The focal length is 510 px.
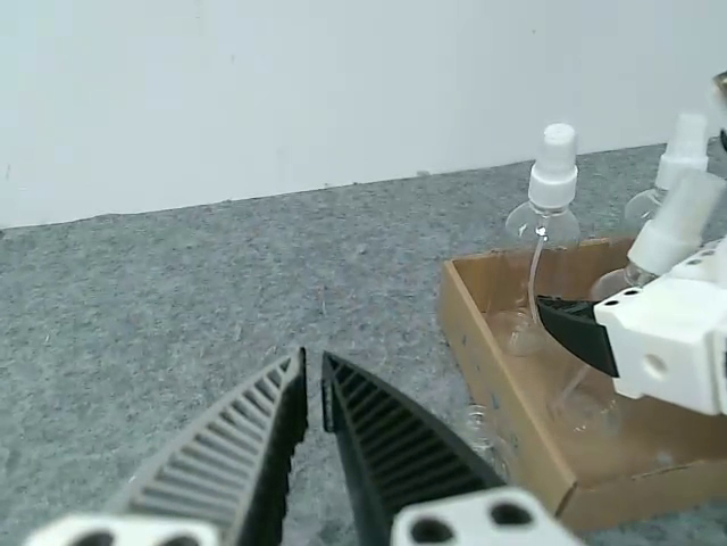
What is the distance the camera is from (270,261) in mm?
427

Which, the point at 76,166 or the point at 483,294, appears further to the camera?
the point at 76,166

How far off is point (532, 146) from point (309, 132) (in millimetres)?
248

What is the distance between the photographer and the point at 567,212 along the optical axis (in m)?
0.262

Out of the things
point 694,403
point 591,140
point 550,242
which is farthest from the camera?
point 591,140

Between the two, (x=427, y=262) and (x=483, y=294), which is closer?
(x=483, y=294)

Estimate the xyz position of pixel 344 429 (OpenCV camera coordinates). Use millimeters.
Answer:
(-4, 31, 105)

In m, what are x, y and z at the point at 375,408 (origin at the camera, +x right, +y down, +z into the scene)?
(0.003, 0.027, 0.107)

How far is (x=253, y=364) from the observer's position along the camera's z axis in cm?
33.3

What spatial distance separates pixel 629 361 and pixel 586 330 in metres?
0.022

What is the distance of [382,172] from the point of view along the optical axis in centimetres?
53.8

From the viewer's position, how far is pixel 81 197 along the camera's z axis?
0.476 m

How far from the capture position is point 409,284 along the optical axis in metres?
0.396

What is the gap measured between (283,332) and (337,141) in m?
0.229

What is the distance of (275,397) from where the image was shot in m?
0.106

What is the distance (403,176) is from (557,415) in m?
0.322

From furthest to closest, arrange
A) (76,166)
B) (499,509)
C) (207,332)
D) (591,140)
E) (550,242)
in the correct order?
(591,140) > (76,166) > (207,332) > (550,242) > (499,509)

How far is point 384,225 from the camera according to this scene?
1.538 ft

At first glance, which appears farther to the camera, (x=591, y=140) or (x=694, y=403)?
(x=591, y=140)

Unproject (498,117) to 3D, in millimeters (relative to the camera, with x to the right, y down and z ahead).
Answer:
(141, -165, 533)

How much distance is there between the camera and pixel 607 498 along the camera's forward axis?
0.217m

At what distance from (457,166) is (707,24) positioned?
288 millimetres

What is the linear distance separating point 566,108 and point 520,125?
51mm
